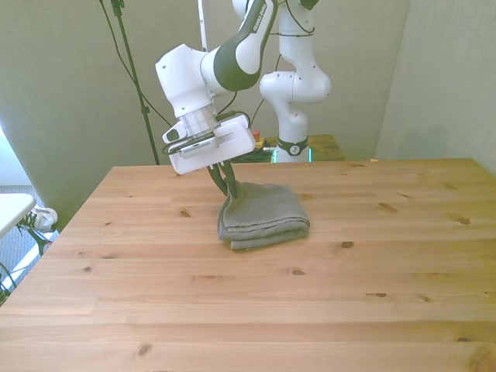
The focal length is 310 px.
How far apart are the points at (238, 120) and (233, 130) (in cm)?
2.3
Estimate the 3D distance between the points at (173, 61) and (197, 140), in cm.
16.4
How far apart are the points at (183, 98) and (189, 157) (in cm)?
13.9
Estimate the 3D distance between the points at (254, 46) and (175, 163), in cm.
30.6
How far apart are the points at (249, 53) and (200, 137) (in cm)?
19.8
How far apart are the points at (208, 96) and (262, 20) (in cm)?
19.0
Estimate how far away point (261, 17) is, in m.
0.637
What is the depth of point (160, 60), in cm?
61.0
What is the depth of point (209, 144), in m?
0.685
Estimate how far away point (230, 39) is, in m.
0.593
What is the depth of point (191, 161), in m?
0.708
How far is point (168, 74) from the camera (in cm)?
61.0
